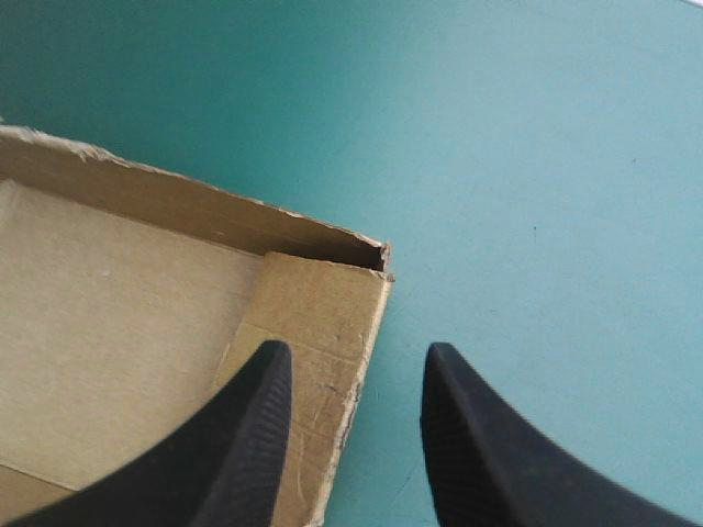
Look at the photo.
the surface at <45, 417> distance from the surface at <37, 101>:
22.8 centimeters.
the surface at <513, 433>/the surface at <561, 17> farther from lens:
The surface at <561, 17>.
closest between the surface at <45, 417> and the surface at <453, 22>:
The surface at <45, 417>.
depth reading for the surface at <348, 169>:
38.9 centimeters.
the surface at <37, 101> z distance from camera:
40.8 centimeters.
distance from camera to the surface at <208, 455>:
7.5 centimeters.
